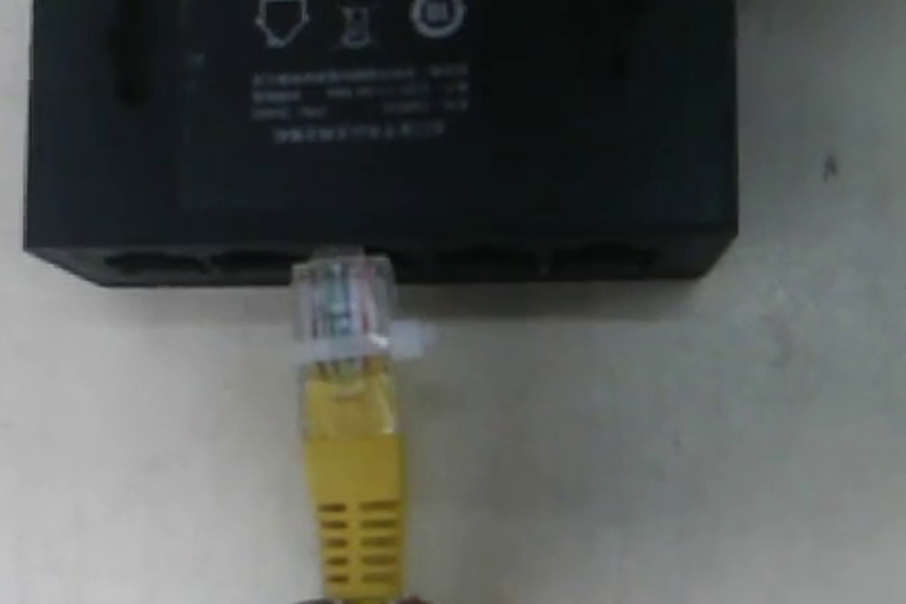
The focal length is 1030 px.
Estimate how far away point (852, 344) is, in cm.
12.7
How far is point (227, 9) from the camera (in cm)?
11.7
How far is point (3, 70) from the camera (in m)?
0.15
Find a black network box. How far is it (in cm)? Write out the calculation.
Location: (464, 112)
Edge pixels: (32, 115), (735, 115)
Apparent size = 735 - 32 = 703 px
Actual size: about 7.8 cm
Depth = focal length * actual size / apparent size = 1030 * 7.8 / 703 = 11.4 cm
